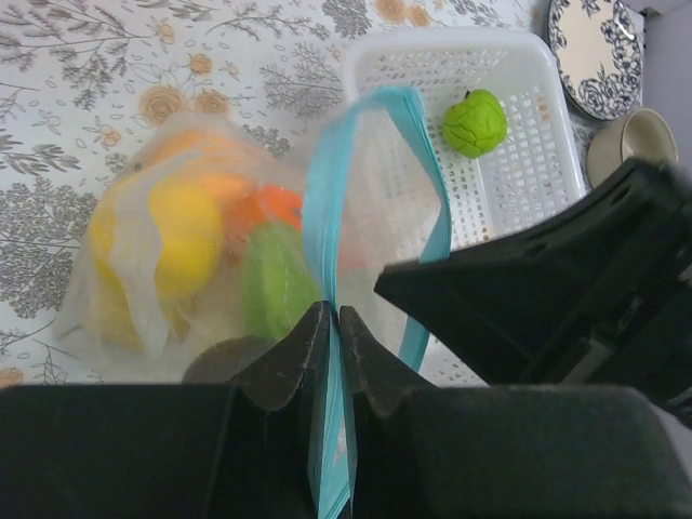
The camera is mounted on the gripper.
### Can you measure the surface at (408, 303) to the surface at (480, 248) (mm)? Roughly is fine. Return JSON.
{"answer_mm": 42}

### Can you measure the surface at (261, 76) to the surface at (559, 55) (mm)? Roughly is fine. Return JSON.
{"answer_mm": 448}

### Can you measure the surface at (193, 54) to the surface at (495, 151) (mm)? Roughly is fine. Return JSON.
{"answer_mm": 348}

